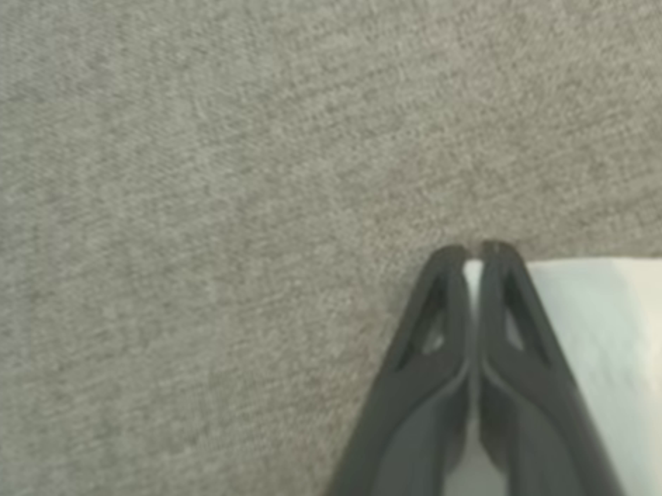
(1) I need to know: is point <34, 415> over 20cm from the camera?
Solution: No.
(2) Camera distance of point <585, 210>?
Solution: 8.4cm.
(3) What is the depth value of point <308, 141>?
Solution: 9.7cm.
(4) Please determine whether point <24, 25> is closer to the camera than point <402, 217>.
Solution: No.
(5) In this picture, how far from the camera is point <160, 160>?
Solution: 10.3cm.
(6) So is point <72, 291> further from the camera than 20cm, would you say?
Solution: No.
